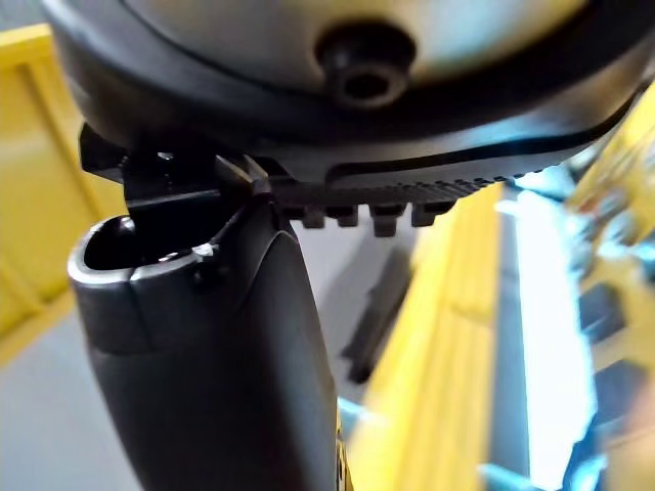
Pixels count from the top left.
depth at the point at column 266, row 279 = 68 millimetres
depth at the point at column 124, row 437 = 65 millimetres
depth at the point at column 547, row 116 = 60 millimetres
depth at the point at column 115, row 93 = 58 millimetres
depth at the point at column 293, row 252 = 80 millimetres
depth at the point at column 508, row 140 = 64 millimetres
